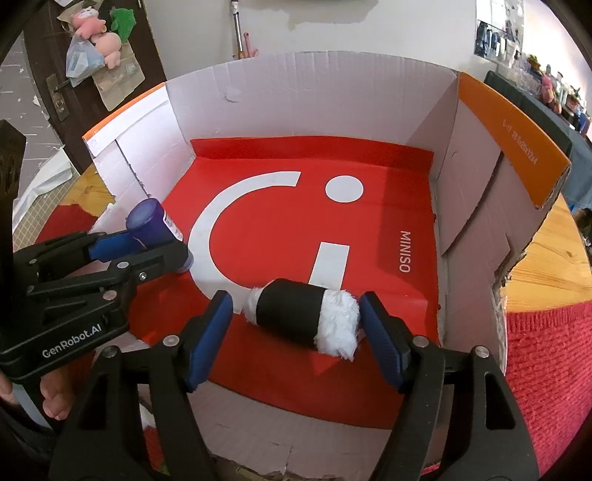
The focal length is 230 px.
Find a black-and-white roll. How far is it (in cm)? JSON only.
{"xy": [313, 316], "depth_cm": 10.0}
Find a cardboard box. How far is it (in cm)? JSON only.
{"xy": [292, 87], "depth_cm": 16.2}
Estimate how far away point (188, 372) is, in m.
0.060
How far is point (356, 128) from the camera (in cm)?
17.4
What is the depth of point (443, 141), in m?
0.149
